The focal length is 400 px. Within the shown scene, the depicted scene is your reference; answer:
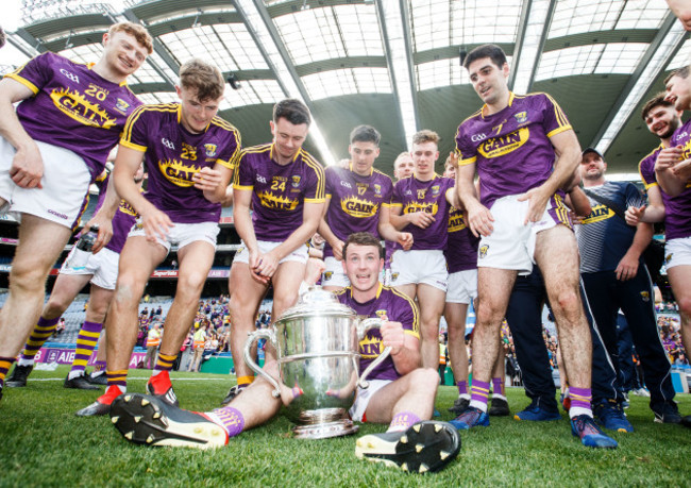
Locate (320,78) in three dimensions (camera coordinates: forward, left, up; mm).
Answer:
(16766, 1035, 6869)

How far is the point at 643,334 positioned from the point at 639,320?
0.34 feet

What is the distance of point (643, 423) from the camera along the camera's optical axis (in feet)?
9.41

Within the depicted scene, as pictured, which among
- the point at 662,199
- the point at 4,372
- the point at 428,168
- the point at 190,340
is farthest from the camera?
the point at 190,340

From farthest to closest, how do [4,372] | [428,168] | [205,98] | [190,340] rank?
[190,340] > [428,168] > [205,98] > [4,372]

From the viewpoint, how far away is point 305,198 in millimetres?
3250

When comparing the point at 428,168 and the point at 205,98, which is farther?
the point at 428,168

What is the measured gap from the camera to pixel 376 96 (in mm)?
17812

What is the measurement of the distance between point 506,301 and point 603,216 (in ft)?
5.51

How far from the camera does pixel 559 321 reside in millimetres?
2281

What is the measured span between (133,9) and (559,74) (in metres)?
16.0

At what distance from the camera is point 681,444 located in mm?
2059

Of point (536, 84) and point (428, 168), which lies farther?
point (536, 84)

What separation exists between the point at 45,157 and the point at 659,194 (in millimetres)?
4208

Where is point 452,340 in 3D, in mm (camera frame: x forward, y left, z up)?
(3928, -1037, -939)

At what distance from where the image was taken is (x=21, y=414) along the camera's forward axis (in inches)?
80.5

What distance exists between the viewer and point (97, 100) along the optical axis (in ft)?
8.50

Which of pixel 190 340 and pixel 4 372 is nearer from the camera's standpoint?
pixel 4 372

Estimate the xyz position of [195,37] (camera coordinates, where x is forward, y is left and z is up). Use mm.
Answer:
(14930, 5548, 7607)

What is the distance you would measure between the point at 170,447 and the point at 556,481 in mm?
1325

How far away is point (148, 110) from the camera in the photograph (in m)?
2.69

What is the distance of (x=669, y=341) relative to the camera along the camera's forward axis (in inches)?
613

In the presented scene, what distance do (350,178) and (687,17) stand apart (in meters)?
2.69
